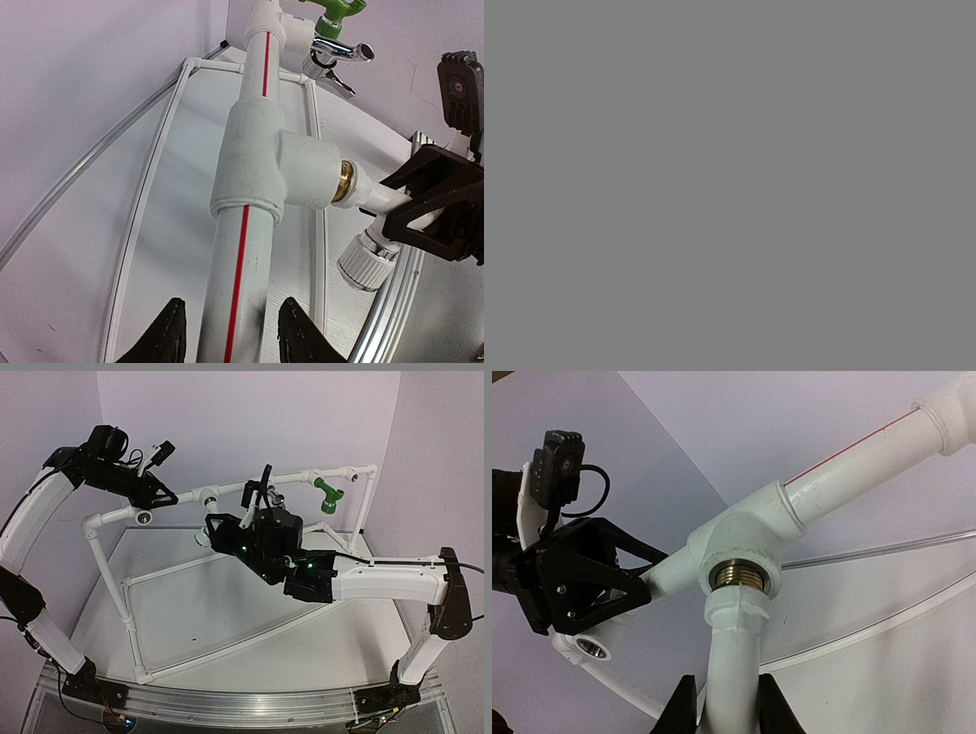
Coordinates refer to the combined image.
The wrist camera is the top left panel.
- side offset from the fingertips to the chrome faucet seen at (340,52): right 10 cm
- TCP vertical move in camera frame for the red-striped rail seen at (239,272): up
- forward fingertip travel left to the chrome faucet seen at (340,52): 18 cm
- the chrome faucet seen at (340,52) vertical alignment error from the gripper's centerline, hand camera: up 10 cm
